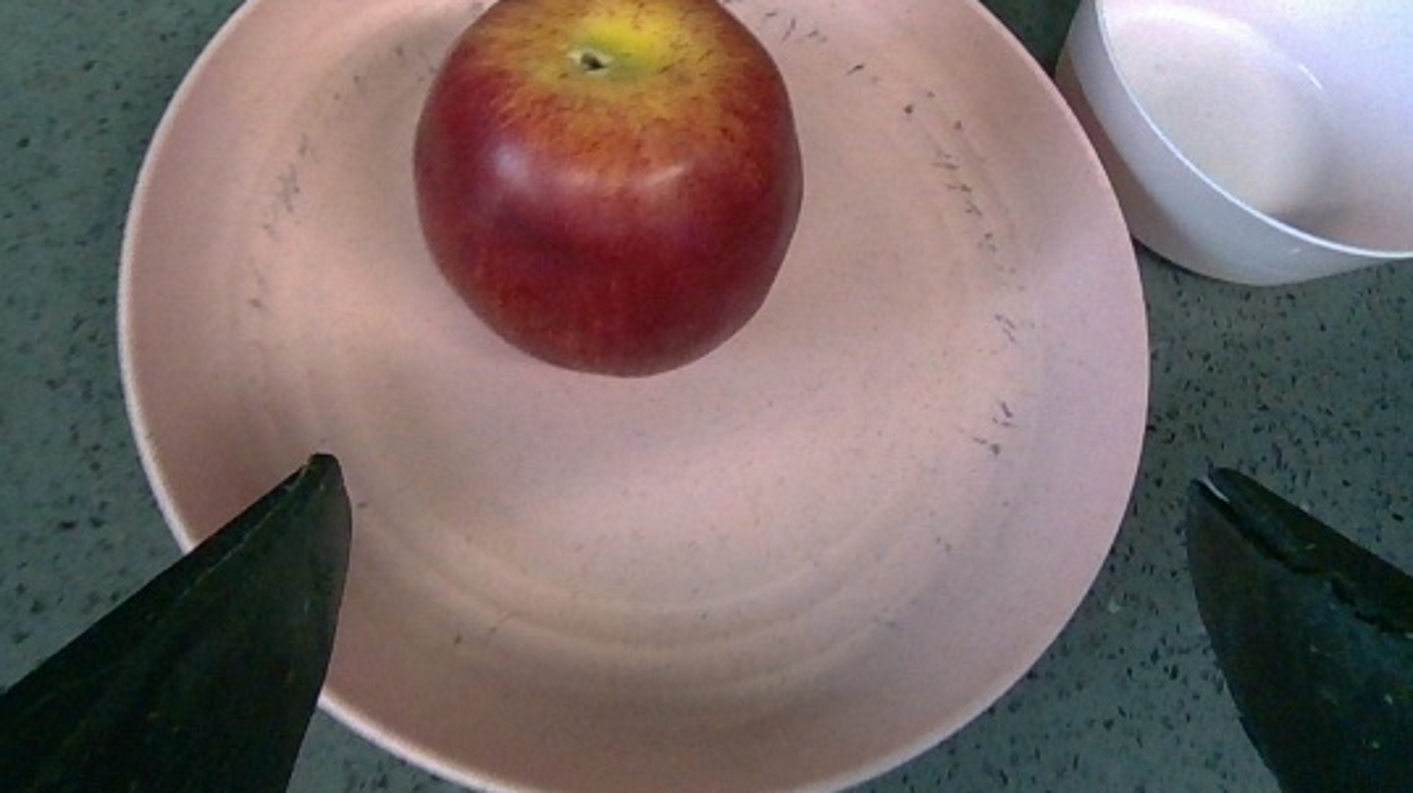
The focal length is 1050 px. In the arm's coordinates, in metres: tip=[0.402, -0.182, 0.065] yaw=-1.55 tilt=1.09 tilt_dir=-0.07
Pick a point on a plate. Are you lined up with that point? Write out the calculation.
Plate: at (723, 586)
Spot straight below the gripper: (588, 710)
Error right in the image ≈ 0.028 m
Error up in the image ≈ 0.026 m
Image right, in the arm's axes = (cos(yaw), sin(yaw)) = (cos(-1.55), sin(-1.55)) = (0.021, -1.000)
Image up, in the arm's axes = (-sin(yaw), cos(yaw)) = (1.000, 0.021)
Move = error right · image right + error up · image up = 0.028 · (0.021, -1.000) + 0.026 · (1.000, 0.021) = (0.027, -0.027) m
Goal = tip + move = (0.402, -0.182) + (0.027, -0.027) = (0.429, -0.209) m
Distance to move = √(0.027² + (-0.027)²) = 0.038 m
Lined up (within 0.02 m)? 0.038 ≥ 0.02, so no
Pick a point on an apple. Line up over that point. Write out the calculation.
Apple: at (605, 132)
Spot straight below the gripper: (588, 710)
Error right in the image ≈ -0.011 m
Error up in the image ≈ 0.083 m
Image right, in the arm's axes = (cos(yaw), sin(yaw)) = (cos(-1.55), sin(-1.55)) = (0.021, -1.000)
Image up, in the arm's axes = (-sin(yaw), cos(yaw)) = (1.000, 0.021)
Move = error right · image right + error up · image up = -0.011 · (0.021, -1.000) + 0.083 · (1.000, 0.021) = (0.083, 0.013) m
Goal = tip + move = (0.402, -0.182) + (0.083, 0.013) = (0.485, -0.169) m
Distance to move = √(0.083² + 0.013²) = 0.084 m
Lined up to begin with (within 0.02 m)? 0.084 ≥ 0.02, so no
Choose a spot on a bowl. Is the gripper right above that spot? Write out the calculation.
Bowl: at (1282, 82)
Spot straight below the gripper: (588, 710)
Error right in the image ≈ 0.199 m
Error up in the image ≈ 0.183 m
Image right, in the arm's axes = (cos(yaw), sin(yaw)) = (cos(-1.55), sin(-1.55)) = (0.021, -1.000)
Image up, in the arm's axes = (-sin(yaw), cos(yaw)) = (1.000, 0.021)
Move = error right · image right + error up · image up = 0.199 · (0.021, -1.000) + 0.183 · (1.000, 0.021) = (0.187, -0.195) m
Goal = tip + move = (0.402, -0.182) + (0.187, -0.195) = (0.589, -0.377) m
Distance to move = √(0.187² + (-0.195)²) = 0.270 m
Lined up (within 0.02 m)? 0.270 ≥ 0.02, so no
